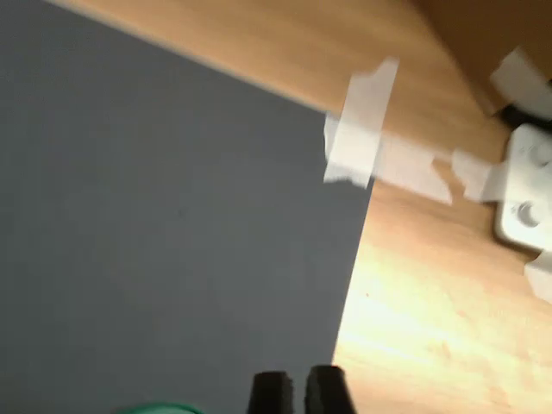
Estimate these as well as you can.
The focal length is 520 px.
Query: Check whether the distance from the camera to the spot at 499,131 exceeds 200 mm. Answer yes or no.
Result: Yes.
Query: Between the spot at 24,150 and the spot at 316,25, which is nearer the lens? Tell me briefly.
Result: Going with the spot at 24,150.
Query: How far is the spot at 427,375 from where the picture was taken? A rough figure will do. Tell me briefly.
Result: Estimated at 335 mm.
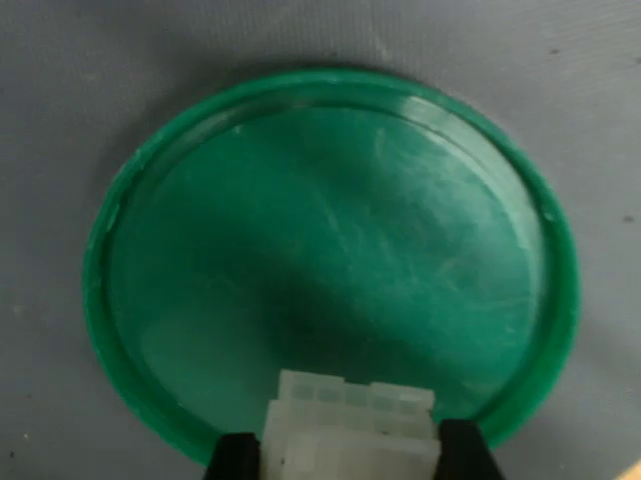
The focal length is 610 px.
Query: Check whether the distance from the camera to the spot at 111,226 exceeds 170 mm. Answer yes or no.
Result: No.
Query: How far is the spot at 270,84 from where the picture was taken? A rough figure will do. Tell me briefly.
Result: Estimated at 97 mm.
